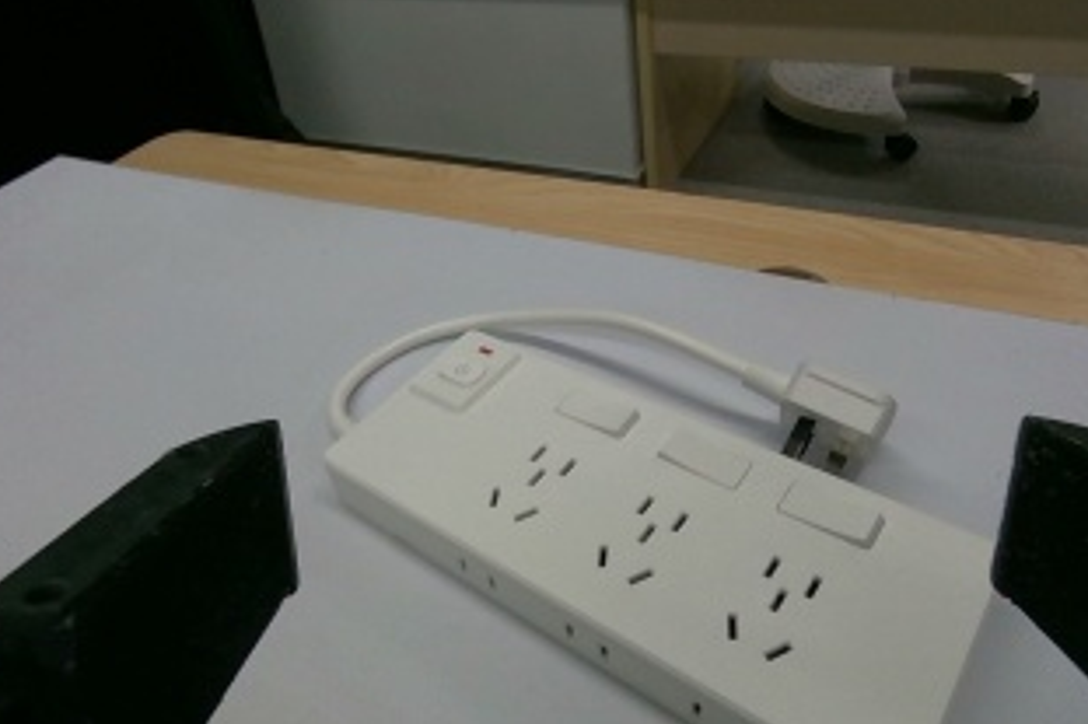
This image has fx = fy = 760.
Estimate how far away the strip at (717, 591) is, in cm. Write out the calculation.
True size ≈ 21.4 cm
Opposite edges: (345, 430), (954, 695)
Size in pixels = sqrt((954 - 345)^2 + (695 - 430)^2) = 664 px
Depth = focal length * true size / size in pixels = 760 * 21.4 / 664 = 24.5 cm
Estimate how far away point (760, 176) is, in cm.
172.5
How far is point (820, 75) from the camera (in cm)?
184.1
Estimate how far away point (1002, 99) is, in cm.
183.2
